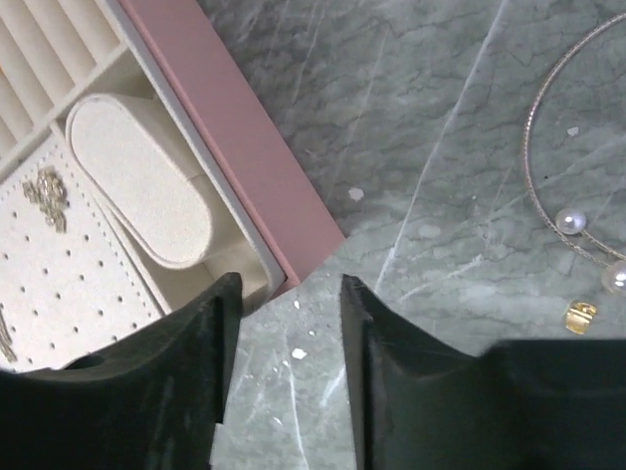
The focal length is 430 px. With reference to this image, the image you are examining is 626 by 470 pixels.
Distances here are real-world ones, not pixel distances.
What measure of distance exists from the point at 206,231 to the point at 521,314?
0.499 ft

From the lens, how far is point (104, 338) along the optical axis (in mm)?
175

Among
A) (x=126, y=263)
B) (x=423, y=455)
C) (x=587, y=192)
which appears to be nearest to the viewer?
(x=423, y=455)

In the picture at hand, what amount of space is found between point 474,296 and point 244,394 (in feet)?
0.472

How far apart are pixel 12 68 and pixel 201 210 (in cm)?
11.2

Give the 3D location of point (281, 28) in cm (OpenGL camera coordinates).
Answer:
(-1.6, 10.2, -21.1)

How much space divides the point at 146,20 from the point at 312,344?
17.2cm

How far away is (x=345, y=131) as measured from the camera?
0.212 meters

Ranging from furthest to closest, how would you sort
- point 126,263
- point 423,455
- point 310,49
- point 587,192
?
point 310,49
point 587,192
point 126,263
point 423,455

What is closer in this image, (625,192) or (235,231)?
(235,231)

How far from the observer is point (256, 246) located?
14.2 centimetres

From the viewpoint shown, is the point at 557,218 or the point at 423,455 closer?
the point at 423,455

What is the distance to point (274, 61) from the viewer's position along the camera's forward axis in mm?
215

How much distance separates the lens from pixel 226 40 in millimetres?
220

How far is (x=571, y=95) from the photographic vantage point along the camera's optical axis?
0.183 m

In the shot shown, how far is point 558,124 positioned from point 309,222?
11.6 centimetres

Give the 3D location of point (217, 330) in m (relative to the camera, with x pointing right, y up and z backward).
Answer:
(-0.028, -0.028, -0.127)

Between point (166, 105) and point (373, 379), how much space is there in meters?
0.106

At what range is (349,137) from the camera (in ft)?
0.695

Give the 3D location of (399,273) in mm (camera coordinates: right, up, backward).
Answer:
(43, -19, -218)

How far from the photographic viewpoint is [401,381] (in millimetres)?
72

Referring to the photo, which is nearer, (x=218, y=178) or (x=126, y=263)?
(x=218, y=178)

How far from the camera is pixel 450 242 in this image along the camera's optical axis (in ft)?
0.682
